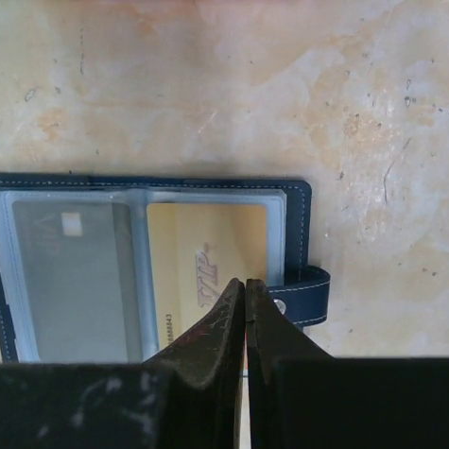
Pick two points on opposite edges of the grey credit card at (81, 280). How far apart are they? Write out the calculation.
Physical span: about 5.5 cm
Endpoints: (24, 285), (135, 276)
Span in pixels = sqrt((135 - 24)^2 + (285 - 276)^2) = 111 px
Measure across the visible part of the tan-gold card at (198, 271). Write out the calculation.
Physical span: about 5.4 cm
Endpoints: (152, 276), (266, 266)
Span in pixels = sqrt((266 - 152)^2 + (276 - 266)^2) = 114 px
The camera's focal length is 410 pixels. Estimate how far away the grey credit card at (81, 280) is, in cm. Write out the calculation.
Distance from the camera = focal length * physical span / span in pixels = 410 * 5.5 / 111 = 20.3 cm
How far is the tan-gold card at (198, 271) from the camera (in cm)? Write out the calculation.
Distance from the camera = focal length * physical span / span in pixels = 410 * 5.4 / 114 = 19.4 cm
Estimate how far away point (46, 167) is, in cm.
18.9
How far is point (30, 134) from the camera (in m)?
0.184
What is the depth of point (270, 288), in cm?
18.0
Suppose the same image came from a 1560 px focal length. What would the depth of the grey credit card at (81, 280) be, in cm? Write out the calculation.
Distance from the camera = focal length * physical span / span in pixels = 1560 * 5.5 / 111 = 77.3 cm
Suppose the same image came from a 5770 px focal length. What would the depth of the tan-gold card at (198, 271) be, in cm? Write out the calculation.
Distance from the camera = focal length * physical span / span in pixels = 5770 * 5.4 / 114 = 273.3 cm
